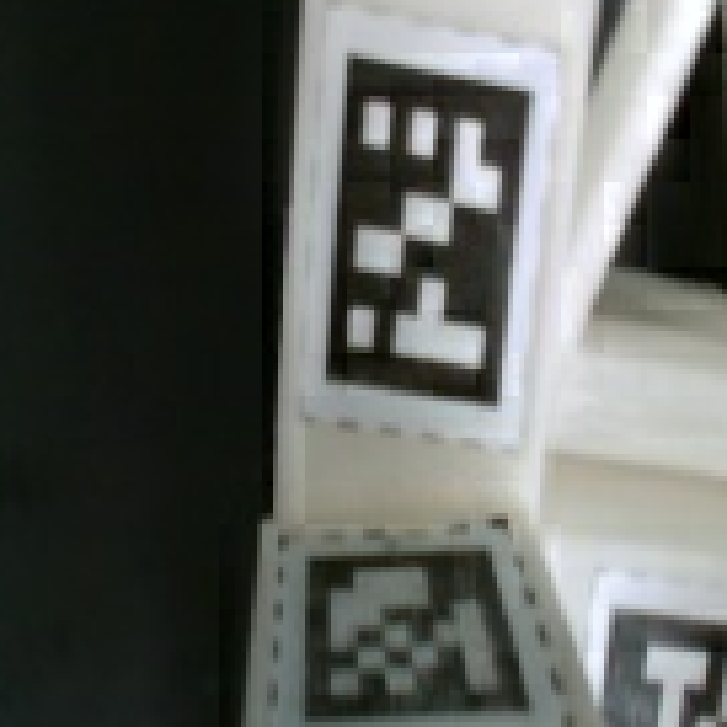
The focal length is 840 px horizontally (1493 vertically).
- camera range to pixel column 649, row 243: 7.6 in
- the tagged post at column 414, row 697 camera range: 2.7 in
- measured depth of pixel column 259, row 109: 7.3 in
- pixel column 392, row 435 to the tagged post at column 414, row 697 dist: 1.1 in
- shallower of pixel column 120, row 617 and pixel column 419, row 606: pixel column 419, row 606
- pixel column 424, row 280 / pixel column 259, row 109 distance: 3.9 in
